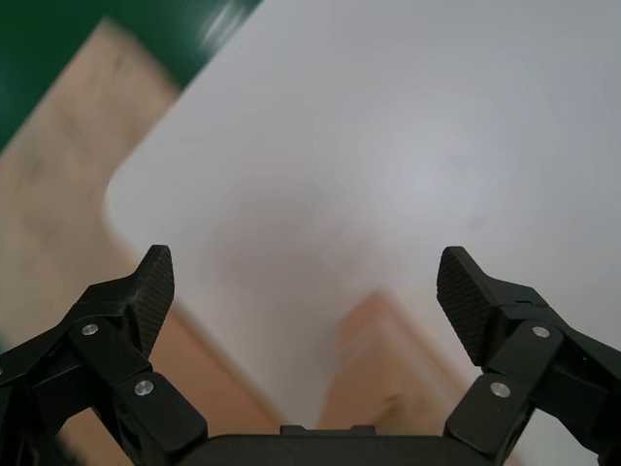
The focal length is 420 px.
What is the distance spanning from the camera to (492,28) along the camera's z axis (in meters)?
0.268

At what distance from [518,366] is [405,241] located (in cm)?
18.9

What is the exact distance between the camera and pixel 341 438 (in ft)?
0.235

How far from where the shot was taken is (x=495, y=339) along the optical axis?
4.85 inches

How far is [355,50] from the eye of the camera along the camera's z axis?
0.912 feet

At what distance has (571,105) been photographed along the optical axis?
0.267 metres

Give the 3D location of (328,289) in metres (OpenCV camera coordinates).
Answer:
(0.011, 0.038, 0.285)

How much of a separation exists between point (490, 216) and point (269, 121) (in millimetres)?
156

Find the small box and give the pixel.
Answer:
(384, 358)

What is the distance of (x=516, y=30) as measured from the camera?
0.267 meters

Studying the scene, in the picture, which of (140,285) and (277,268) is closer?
(140,285)

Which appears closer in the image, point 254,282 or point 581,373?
point 581,373

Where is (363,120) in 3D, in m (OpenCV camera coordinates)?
(0.034, -0.073, 0.279)

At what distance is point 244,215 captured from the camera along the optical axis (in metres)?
0.284

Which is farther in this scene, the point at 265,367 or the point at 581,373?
the point at 265,367

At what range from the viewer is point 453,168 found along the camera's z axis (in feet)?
0.904

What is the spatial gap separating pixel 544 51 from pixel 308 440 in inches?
11.09
